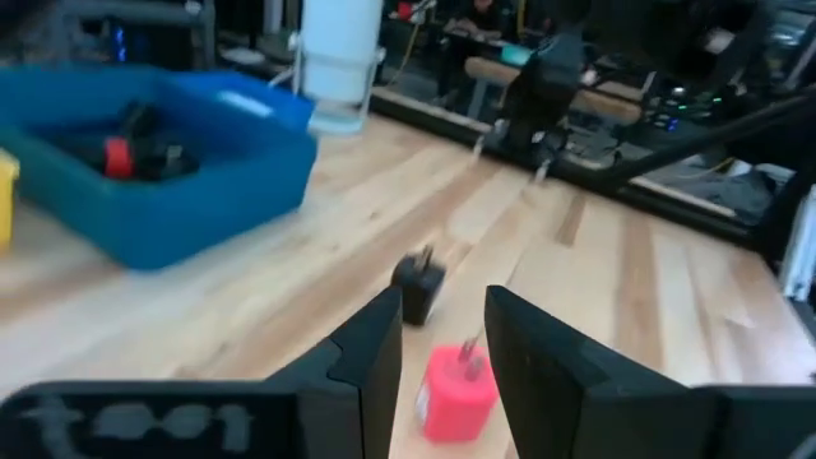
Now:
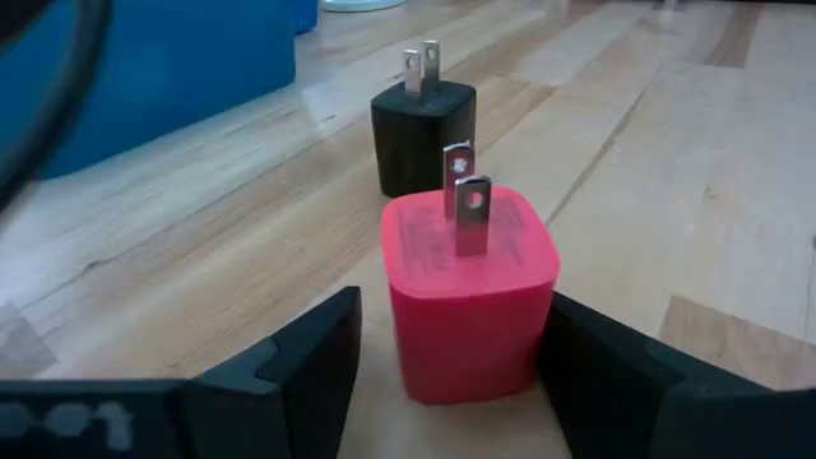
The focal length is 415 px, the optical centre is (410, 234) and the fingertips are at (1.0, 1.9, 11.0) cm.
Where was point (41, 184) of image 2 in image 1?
[142, 275]
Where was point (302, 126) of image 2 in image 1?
[320, 254]
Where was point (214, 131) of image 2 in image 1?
[257, 247]
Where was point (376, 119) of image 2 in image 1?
[401, 282]
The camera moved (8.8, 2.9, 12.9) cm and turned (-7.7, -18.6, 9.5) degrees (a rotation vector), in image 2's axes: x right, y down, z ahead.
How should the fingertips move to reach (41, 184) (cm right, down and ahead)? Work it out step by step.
Match in image 1: (142, 275)
Lens distortion: small
Corrected for the turn = (142, 275) rotated by (7.7, 18.6, -9.5) degrees = (310, 245)
Shift in x = 310 - 41 = 269 px
Pixels from centre = 310 - 410 = -100 px
Depth = (focal length · move right - pixels from centre · move ahead) / shift = (415 · 8.8 - (-100) · 12.9) / 269 = (3652 - (-1290)) / 269 = 4942 / 269 = 18.4 cm
Right of the camera ≈ -16.6 cm
Down from the camera ≈ -2.3 cm
Offset = (right, down, depth) - fingertips = (-16.6, -2.3, 18.4) - (1.0, 1.9, 11.0) = (-17.6, -4.2, 7.4) cm
If I closed now, would that point be between the fingertips? no
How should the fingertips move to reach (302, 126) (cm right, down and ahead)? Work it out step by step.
Match in image 1: (320, 254)
Lens distortion: small
Corrected for the turn = (320, 254) rotated by (7.7, 18.6, -9.5) degrees = (456, 201)
Shift in x = 456 - 302 = 154 px
Pixels from centre = 456 - 410 = 46 px
Depth = (focal length · move right - pixels from centre · move ahead) / shift = (415 · 8.8 - 46 · 12.9) / 154 = (3652 - 593.4) / 154 = 3058.6 / 154 = 19.9 cm
Right of the camera = (x - centre x) · depth / focal length = (302 - 410) · 19.9 / 415 = -5.2 cm
Down from the camera = (y - centre y) · depth / focal length = (126 - 234) · 19.9 / 415 = -5.2 cm
Offset = (right, down, depth) - fingertips = (-5.2, -5.2, 19.9) - (1.0, 1.9, 11.0) = (-6.2, -7.1, 8.9) cm
If I closed now, would that point be between the fingertips? no
